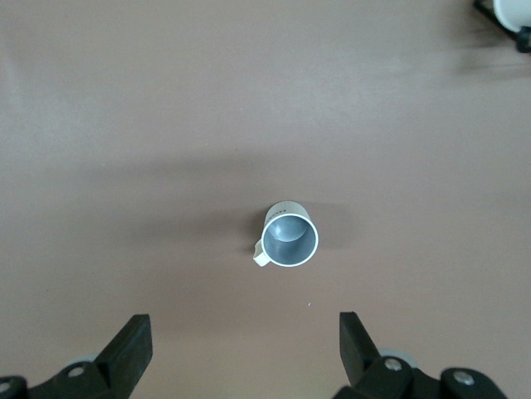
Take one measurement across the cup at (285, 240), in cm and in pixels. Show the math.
Real size ≈ 10.9 cm
Opposite edges: (285, 266), (287, 201)
Size in pixels = sqrt((287 - 285)^2 + (266 - 201)^2) = 65 px
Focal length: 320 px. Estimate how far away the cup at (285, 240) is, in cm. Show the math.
Depth = focal length * real size / size in pixels = 320 * 10.9 / 65 = 53.7 cm
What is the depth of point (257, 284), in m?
0.59
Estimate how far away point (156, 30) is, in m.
0.49
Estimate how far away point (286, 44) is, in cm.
49.2
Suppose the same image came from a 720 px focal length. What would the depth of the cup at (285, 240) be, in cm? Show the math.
Depth = focal length * real size / size in pixels = 720 * 10.9 / 65 = 120.7 cm
